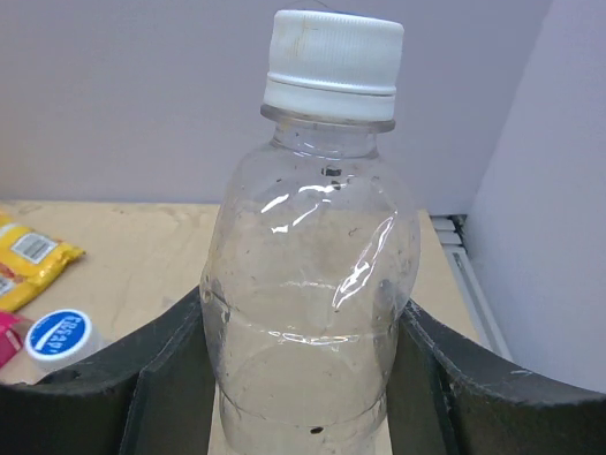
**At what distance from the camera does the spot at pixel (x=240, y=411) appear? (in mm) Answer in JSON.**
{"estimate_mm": 115}

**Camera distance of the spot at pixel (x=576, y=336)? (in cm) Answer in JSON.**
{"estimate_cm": 41.2}

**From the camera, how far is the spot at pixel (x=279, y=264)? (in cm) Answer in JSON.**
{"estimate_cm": 10.1}

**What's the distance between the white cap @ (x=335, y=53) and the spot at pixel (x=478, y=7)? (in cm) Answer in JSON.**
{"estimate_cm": 47.5}

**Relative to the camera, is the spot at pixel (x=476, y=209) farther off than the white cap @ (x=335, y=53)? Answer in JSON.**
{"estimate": true}

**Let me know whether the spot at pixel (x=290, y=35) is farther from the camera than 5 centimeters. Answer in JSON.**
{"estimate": true}

